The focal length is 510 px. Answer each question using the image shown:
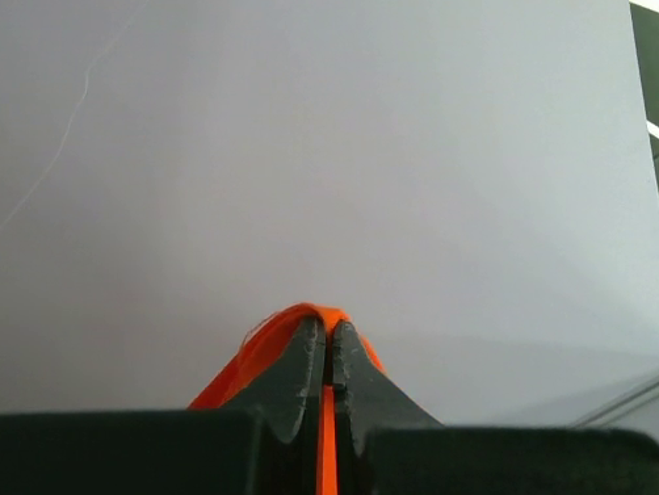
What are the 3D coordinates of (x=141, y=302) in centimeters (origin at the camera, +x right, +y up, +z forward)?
(-21.5, -6.3, 58.3)

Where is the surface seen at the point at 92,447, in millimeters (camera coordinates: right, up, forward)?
(-15, -13, 32)

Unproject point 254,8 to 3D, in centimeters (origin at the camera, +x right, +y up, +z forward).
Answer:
(-6.1, 19.3, 42.0)

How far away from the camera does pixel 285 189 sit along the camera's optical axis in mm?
530

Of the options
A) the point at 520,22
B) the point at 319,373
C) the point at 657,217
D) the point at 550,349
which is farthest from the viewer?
the point at 550,349

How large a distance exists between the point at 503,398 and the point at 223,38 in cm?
74.4

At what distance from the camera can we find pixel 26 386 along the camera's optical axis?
0.628 m

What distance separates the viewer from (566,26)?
19.14 inches

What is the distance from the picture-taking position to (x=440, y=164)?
552mm

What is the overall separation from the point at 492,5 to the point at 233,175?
0.935 ft

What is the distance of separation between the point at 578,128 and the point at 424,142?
17.9 cm

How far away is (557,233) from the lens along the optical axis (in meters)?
0.655

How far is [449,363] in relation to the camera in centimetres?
78.2

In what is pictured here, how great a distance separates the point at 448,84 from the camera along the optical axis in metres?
0.497

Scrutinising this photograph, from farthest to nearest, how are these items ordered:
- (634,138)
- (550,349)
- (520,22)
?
(550,349) → (634,138) → (520,22)

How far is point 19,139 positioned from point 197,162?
150mm

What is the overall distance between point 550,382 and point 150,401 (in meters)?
0.665

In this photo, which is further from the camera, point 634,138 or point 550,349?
point 550,349

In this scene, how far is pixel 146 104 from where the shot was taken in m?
0.449

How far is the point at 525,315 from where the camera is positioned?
0.747 meters

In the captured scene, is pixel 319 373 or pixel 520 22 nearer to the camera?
pixel 319 373

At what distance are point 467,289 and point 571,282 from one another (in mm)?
165

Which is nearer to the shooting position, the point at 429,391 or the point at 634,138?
the point at 634,138
